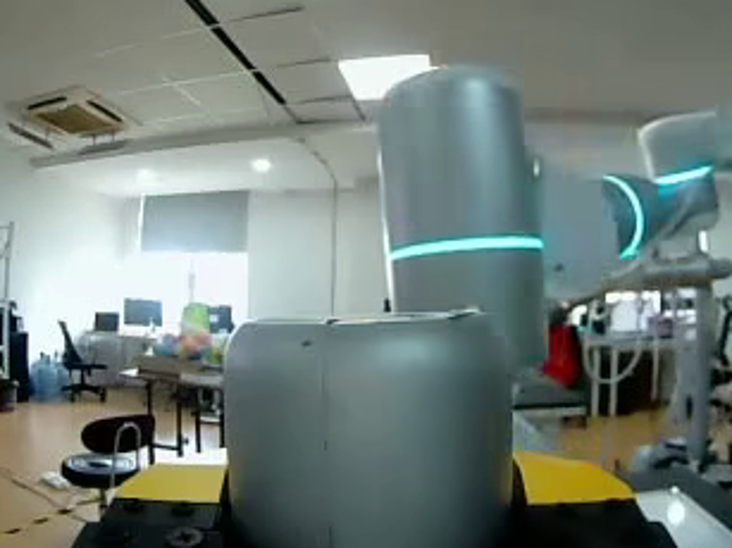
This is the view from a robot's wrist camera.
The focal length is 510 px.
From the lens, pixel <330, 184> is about 516 cm away.
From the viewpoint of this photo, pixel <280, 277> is 508 cm away.
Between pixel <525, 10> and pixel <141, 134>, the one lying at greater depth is pixel <141, 134>.
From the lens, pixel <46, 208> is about 462 cm away.
